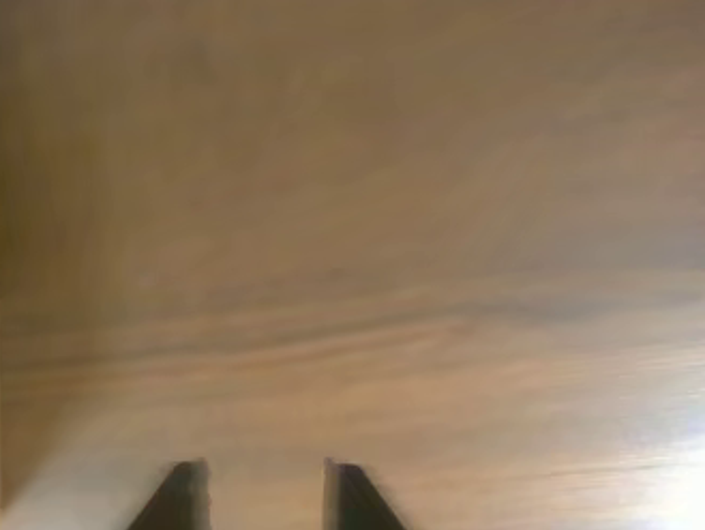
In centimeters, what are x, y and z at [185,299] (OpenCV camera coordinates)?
(-8.8, 1.8, 35.8)

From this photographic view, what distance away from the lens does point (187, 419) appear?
0.37m

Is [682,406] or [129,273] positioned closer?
[682,406]

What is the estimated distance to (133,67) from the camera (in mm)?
345

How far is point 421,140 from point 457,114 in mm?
20

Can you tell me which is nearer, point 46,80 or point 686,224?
point 686,224

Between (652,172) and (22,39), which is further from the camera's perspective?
(22,39)

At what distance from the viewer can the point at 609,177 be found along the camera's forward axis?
1.068ft

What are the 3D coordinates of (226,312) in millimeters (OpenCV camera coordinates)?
(-66, 24, 356)

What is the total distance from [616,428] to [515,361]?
5.4 cm

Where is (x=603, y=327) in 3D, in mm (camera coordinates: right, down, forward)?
(113, 28, 335)

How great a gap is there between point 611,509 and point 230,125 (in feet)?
0.85

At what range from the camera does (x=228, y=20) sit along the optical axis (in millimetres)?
336

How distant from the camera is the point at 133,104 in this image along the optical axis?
0.35 metres

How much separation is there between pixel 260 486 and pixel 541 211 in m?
0.20

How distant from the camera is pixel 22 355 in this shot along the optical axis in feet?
1.23

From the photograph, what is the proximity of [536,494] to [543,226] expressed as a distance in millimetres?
129

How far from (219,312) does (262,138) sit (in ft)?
0.30

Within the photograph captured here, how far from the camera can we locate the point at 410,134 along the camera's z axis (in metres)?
0.33

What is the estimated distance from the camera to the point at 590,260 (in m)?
0.33

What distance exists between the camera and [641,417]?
0.34 meters
